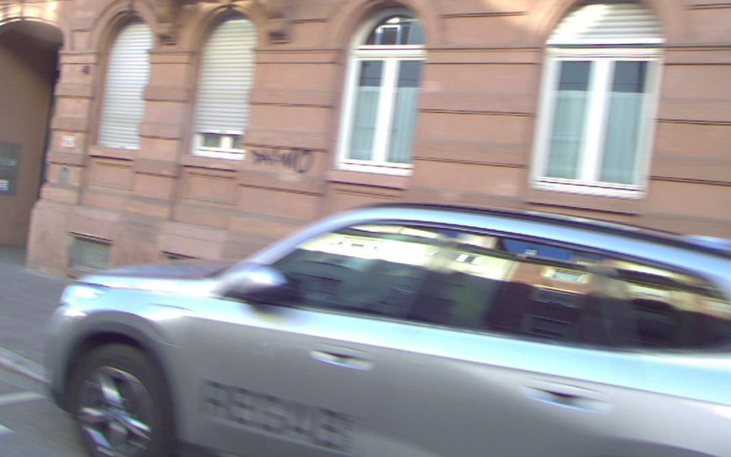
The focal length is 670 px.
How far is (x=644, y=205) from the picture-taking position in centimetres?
592

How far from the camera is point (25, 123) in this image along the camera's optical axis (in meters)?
12.0

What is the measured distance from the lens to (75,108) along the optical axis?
950 cm

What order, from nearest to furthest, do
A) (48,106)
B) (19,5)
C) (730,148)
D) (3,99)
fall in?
(730,148), (19,5), (3,99), (48,106)

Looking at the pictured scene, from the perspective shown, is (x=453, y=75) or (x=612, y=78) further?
(x=453, y=75)

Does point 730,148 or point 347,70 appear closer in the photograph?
point 730,148

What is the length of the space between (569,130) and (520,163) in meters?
0.63

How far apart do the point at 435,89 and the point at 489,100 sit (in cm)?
61

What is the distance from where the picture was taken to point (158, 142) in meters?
8.68

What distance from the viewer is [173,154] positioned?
8.54 metres

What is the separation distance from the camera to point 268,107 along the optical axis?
784 cm

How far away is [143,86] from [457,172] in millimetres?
4918

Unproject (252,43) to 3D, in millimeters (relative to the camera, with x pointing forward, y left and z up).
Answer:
(8302, 1440, 2248)

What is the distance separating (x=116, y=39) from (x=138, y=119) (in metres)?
1.27

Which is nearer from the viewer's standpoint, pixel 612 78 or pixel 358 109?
pixel 612 78

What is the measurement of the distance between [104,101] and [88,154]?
78cm

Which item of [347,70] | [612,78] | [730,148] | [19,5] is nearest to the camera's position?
[730,148]

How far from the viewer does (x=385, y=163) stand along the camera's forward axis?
7.39 metres

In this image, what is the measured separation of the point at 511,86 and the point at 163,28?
4727 mm

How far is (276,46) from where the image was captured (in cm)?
786

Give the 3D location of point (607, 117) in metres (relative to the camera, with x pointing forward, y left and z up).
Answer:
(6.40, -2.29, 1.01)

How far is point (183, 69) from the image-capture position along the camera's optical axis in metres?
8.53

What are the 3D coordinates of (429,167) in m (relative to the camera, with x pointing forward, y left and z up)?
(6.85, -0.65, 0.61)
